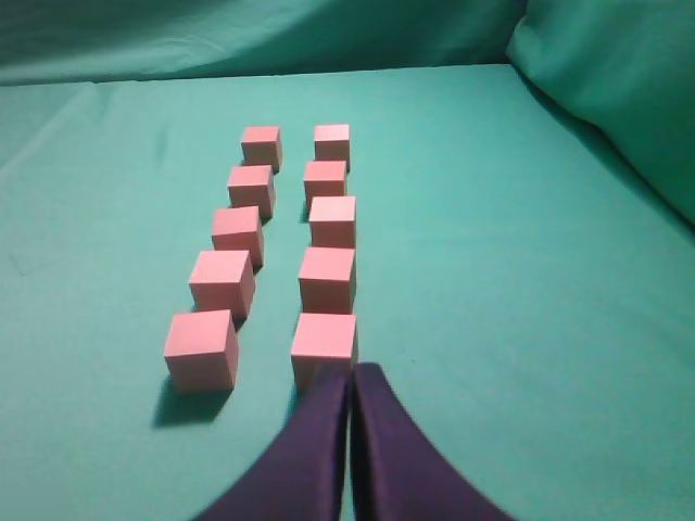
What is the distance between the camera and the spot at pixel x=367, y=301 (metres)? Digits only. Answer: 0.325
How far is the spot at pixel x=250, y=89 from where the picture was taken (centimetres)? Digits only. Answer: 60.5
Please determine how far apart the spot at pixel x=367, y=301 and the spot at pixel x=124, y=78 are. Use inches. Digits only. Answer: 19.5
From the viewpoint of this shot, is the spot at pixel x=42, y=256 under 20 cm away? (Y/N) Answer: N.
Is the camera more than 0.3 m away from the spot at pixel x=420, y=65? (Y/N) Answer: Y.
